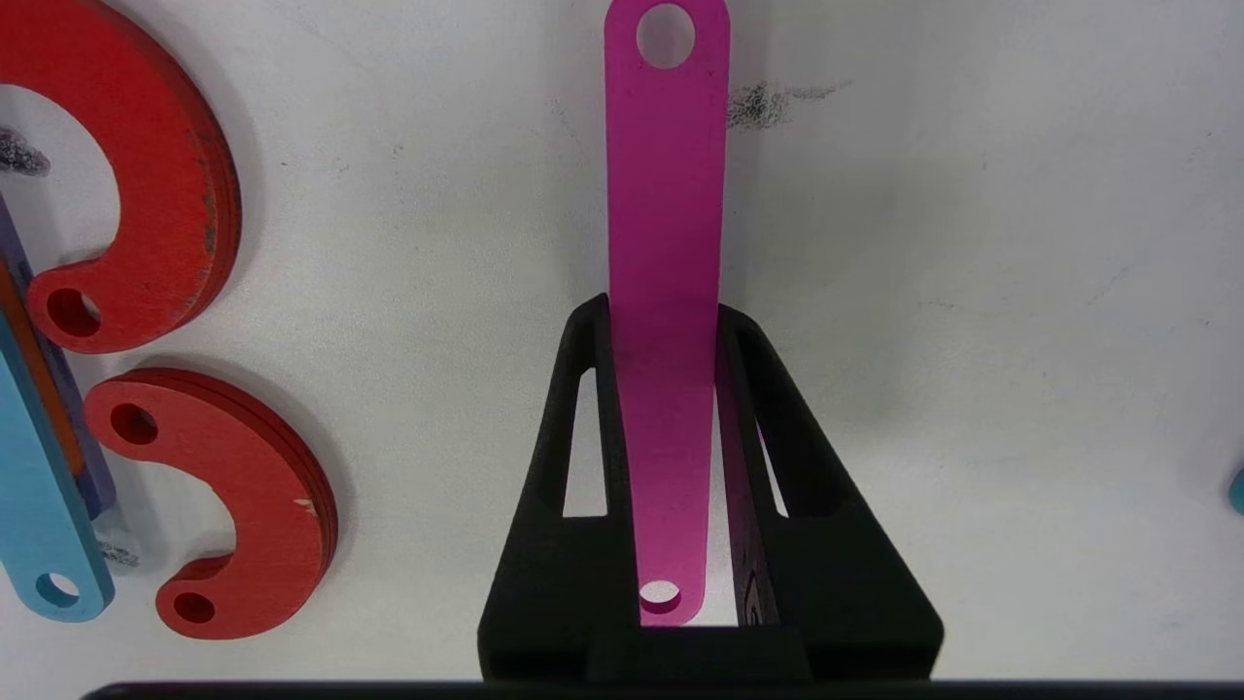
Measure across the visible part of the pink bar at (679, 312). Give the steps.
Actual span ≈ 1.8 cm
Endpoints: (610, 312), (717, 312)
Apparent span = 717 - 610 = 107 px
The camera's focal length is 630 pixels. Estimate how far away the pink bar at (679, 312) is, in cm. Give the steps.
Depth = focal length * actual span / apparent span = 630 * 1.8 / 107 = 10.6 cm
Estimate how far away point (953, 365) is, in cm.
13.0
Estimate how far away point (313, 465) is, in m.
0.140
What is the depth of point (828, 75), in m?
0.110
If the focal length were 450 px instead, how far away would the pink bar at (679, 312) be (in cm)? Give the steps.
Depth = focal length * actual span / apparent span = 450 * 1.8 / 107 = 7.6 cm
